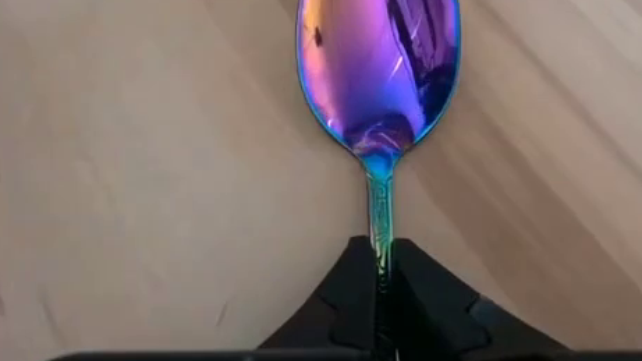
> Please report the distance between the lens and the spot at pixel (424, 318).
approximately 7.4 centimeters
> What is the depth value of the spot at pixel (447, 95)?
approximately 11.4 centimeters
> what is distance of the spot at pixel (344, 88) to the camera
approximately 11.2 centimeters
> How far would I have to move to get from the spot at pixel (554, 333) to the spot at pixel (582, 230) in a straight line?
approximately 2.7 centimeters
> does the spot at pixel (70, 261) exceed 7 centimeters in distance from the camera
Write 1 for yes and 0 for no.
1
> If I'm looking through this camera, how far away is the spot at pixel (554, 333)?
approximately 10.3 centimeters
